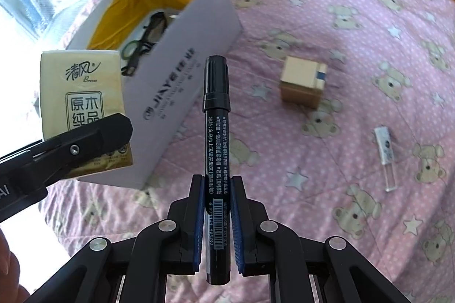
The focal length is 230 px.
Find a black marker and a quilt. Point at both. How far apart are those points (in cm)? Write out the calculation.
Black marker: at (216, 145), depth ~ 12.0 cm
Quilt: at (382, 28), depth ~ 26.7 cm
Offset across the image ~ 32.0 cm
Depth offset = 26.7 - 12.0 = 14.7 cm
Straight-line distance = sqrt(offset across the image**2 + depth offset**2) = sqrt(32.0**2 + 14.7**2) = 35.2 cm
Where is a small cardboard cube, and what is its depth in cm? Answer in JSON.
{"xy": [303, 83], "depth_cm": 24.3}
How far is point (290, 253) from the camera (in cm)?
6.3
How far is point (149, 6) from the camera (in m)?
0.420
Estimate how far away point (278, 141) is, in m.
0.278
